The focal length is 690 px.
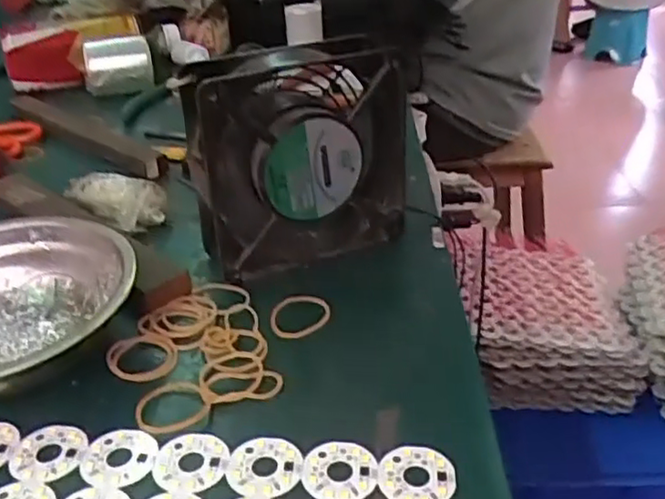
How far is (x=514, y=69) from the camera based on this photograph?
1.162 metres

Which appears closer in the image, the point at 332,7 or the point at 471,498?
the point at 471,498

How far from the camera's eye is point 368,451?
0.940ft

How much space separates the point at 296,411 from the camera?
30.9 centimetres

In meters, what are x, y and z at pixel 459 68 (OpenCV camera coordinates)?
(0.214, -0.304, 1.151)

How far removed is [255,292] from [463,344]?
119mm

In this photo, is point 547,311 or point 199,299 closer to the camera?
point 199,299

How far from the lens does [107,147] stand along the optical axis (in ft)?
1.801

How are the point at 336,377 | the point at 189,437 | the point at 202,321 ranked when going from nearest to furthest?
the point at 189,437
the point at 336,377
the point at 202,321

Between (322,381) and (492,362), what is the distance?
63.4 centimetres

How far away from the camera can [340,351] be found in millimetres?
346

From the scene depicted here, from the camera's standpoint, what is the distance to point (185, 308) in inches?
14.81

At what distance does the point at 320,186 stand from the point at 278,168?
0.029 metres

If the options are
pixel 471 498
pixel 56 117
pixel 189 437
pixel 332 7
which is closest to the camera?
pixel 471 498

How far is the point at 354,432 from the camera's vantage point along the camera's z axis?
295 mm

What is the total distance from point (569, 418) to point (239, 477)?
0.795 metres

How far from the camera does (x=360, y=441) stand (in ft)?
0.952

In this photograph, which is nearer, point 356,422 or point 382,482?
point 382,482

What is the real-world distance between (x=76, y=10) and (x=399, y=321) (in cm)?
57.4

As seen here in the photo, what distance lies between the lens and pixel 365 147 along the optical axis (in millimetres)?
420

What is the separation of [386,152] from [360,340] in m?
0.142

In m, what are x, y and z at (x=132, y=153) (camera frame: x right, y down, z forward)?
(-0.154, -0.074, 0.526)

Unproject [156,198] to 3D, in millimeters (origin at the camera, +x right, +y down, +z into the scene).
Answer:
(-118, -34, 457)
